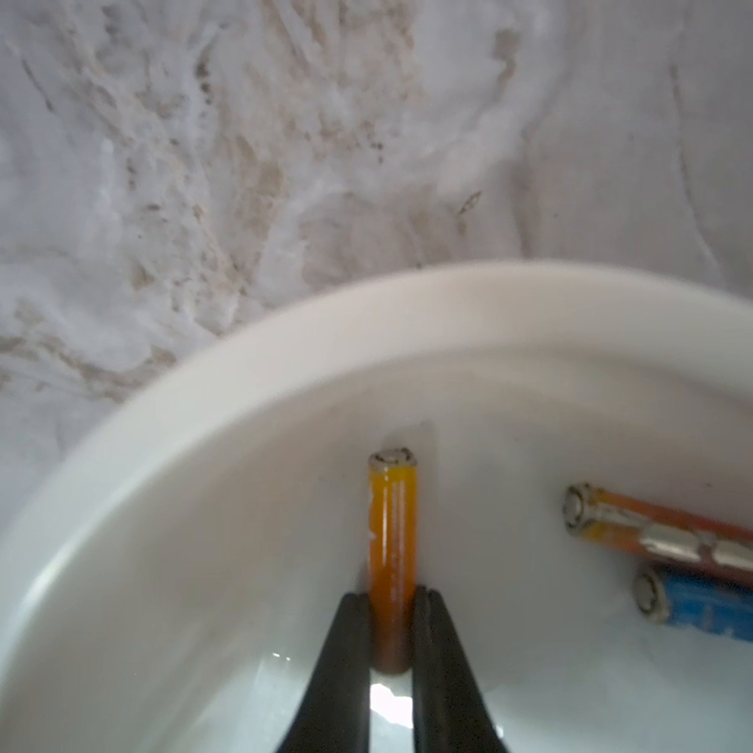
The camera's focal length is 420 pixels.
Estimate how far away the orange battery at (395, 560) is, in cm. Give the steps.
Real size ≈ 1.0 cm
Edge pixels: (368, 560), (415, 561)
Apparent size = √((415 - 368)² + (561 - 560)²) = 47 px
Distance = focal length · real size / apparent size = 420 · 1.0 / 47 = 8.9 cm
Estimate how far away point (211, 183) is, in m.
0.095
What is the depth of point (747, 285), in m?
0.092
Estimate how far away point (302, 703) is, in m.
0.063
